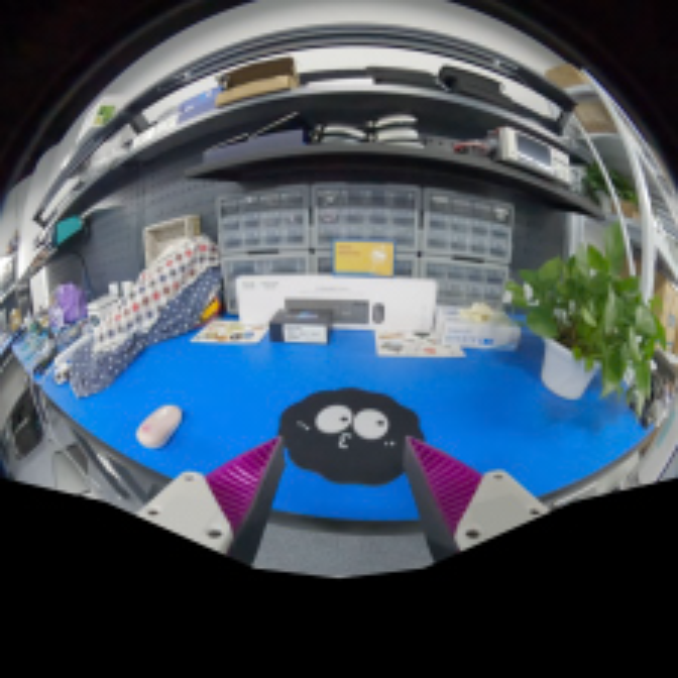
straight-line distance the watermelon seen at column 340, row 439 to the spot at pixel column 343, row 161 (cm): No watermelon visible
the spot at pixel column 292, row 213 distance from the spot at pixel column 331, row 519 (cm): 69.6
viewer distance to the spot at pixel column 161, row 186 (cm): 79.0
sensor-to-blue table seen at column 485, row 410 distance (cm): 40.1
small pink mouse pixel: column 158, row 428
